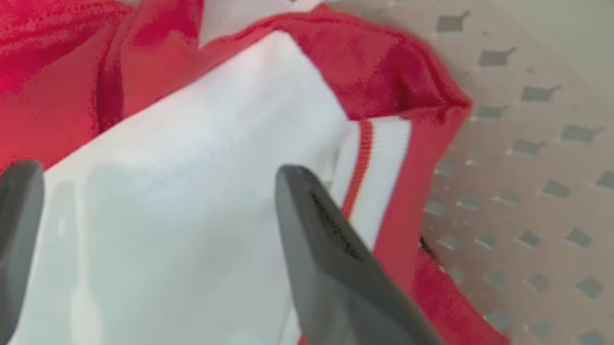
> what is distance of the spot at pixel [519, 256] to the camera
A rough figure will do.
19 cm
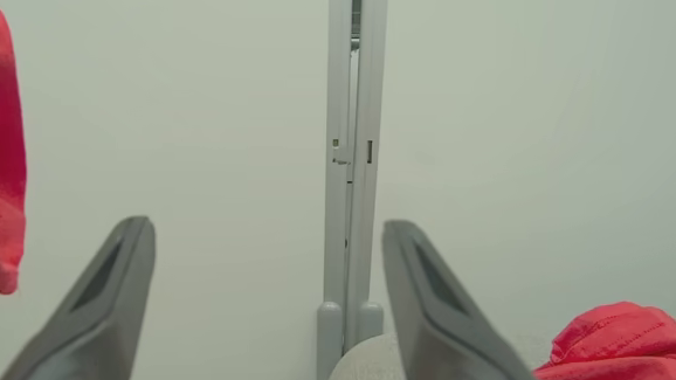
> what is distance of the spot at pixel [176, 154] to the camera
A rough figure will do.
83 cm
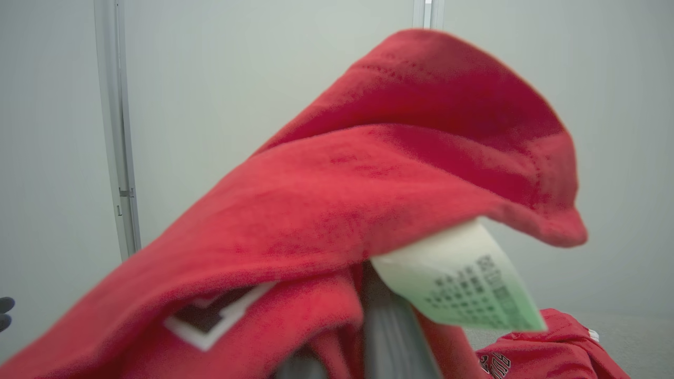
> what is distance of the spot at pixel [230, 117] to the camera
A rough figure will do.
84 cm
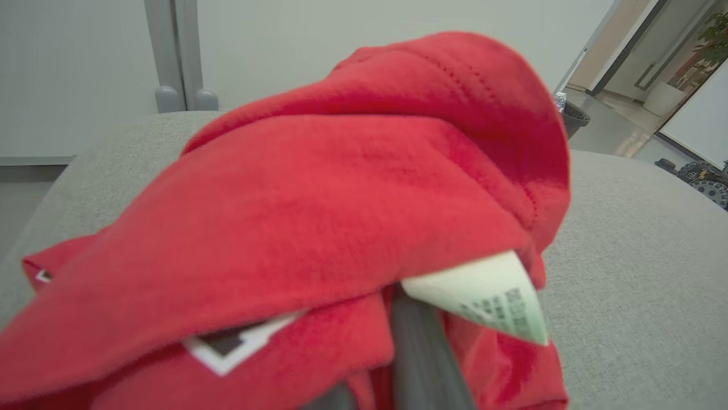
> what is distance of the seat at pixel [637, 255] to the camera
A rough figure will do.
26 cm
